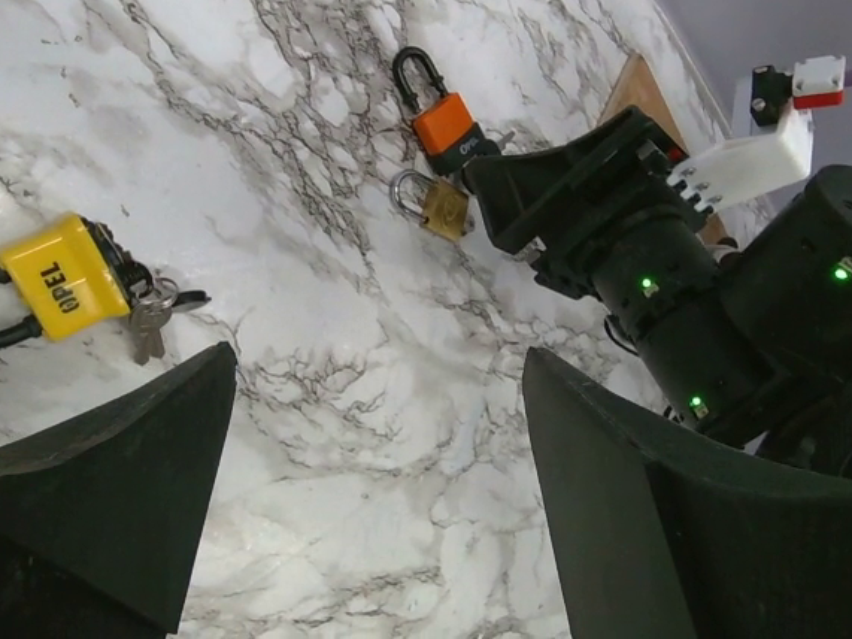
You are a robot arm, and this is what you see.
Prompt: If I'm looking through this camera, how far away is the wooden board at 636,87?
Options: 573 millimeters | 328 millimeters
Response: 573 millimeters

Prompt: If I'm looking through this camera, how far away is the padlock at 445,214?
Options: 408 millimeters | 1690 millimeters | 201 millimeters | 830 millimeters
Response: 408 millimeters

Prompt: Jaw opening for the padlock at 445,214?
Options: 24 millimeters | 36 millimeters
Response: 36 millimeters

